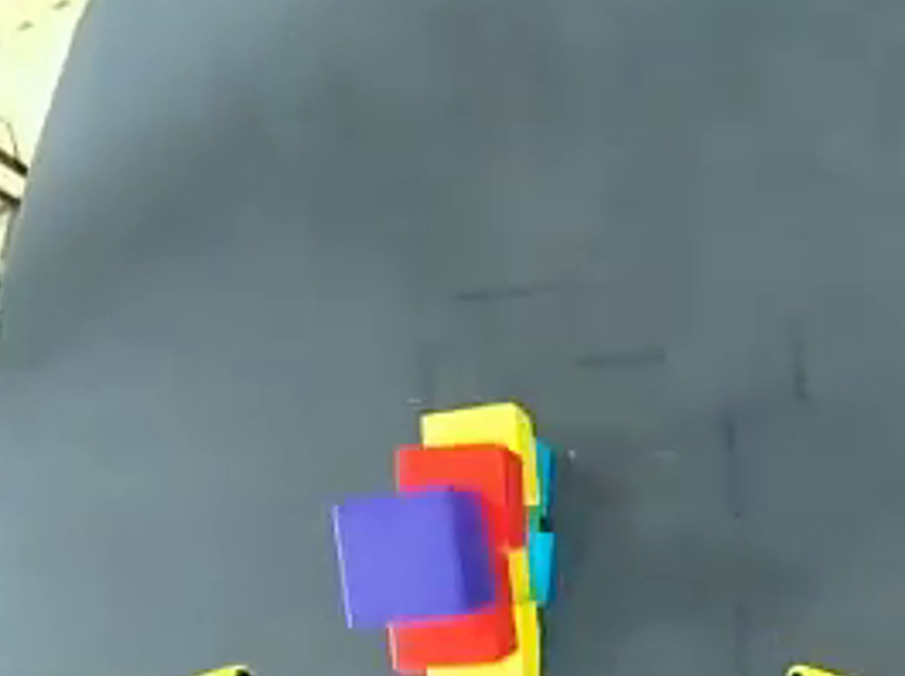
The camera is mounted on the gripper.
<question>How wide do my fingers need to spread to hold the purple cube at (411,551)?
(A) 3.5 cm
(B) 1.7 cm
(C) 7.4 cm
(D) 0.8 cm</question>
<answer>(A)</answer>
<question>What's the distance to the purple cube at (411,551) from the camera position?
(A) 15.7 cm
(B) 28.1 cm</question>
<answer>(A)</answer>
